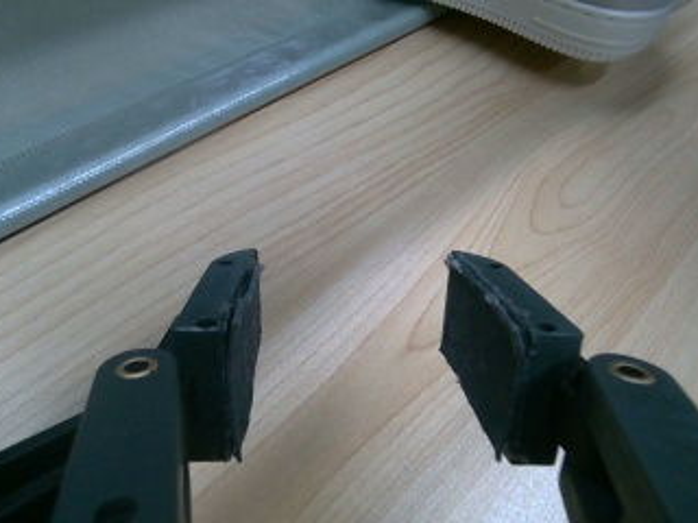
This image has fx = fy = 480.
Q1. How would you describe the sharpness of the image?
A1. Slightly soft and grainy

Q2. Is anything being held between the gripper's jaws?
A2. No, the space between the jaws is empty.

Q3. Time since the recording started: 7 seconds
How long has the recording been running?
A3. The recording has been running for 7 seconds.

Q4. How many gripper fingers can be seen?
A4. Two fingers

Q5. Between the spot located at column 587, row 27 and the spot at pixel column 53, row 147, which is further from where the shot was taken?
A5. spot located at column 587, row 27

